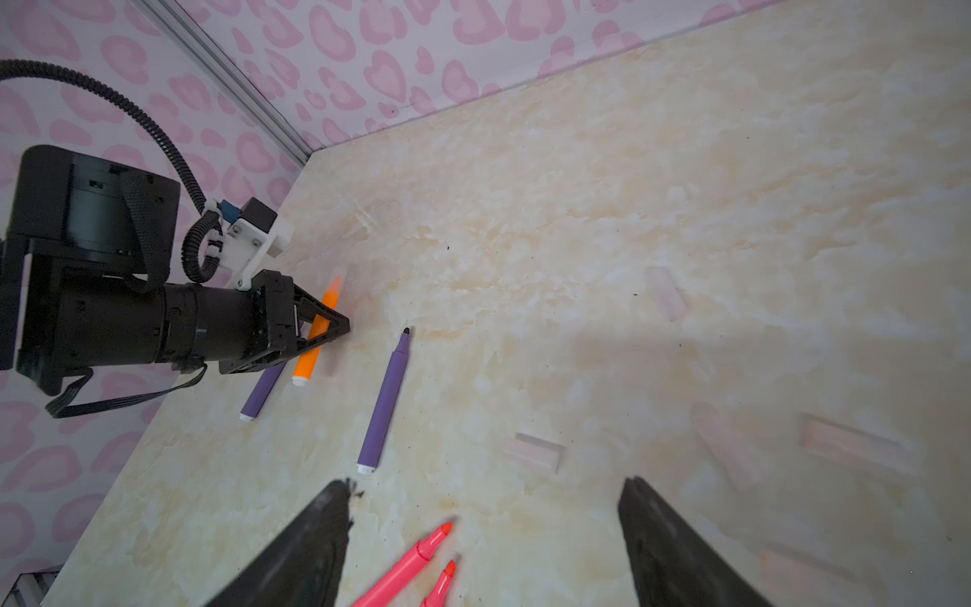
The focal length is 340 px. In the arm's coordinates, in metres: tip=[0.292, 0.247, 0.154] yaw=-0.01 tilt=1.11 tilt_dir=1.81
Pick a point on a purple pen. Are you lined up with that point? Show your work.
Purple pen: pixel (379, 424)
Where the gripper would land, going straight down: (588, 523)
Gap right in the image ~ -0.162 m
Gap up in the image ~ 0.071 m
Image right, in the arm's axes = (cos(yaw), sin(yaw)) = (cos(-0.01), sin(-0.01)) = (1.000, -0.010)
Image up, in the arm's axes = (-sin(yaw), cos(yaw)) = (0.010, 1.000)
Move = gap right * image right + gap up * image up = -0.162 * (1.000, -0.010) + 0.071 * (0.010, 1.000) = (-0.161, 0.073) m
New position = tip + move = (0.292, 0.247) + (-0.161, 0.073) = (0.131, 0.320) m
Distance to move = sqrt((-0.161)**2 + 0.073**2) = 0.177 m
Lined up (within 0.02 m)? 0.177 >= 0.02, so no
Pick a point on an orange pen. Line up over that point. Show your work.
Orange pen: pixel (308, 359)
Where the gripper would land, going straight down: (588, 523)
Gap right in the image ~ -0.243 m
Gap up in the image ~ 0.136 m
Image right, in the arm's axes = (cos(yaw), sin(yaw)) = (cos(-0.01), sin(-0.01)) = (1.000, -0.010)
Image up, in the arm's axes = (-sin(yaw), cos(yaw)) = (0.010, 1.000)
Move = gap right * image right + gap up * image up = -0.243 * (1.000, -0.010) + 0.136 * (0.010, 1.000) = (-0.242, 0.138) m
New position = tip + move = (0.292, 0.247) + (-0.242, 0.138) = (0.050, 0.385) m
Distance to move = sqrt((-0.242)**2 + 0.138**2) = 0.279 m
Lined up already (within 0.02 m)? 0.279 >= 0.02, so no
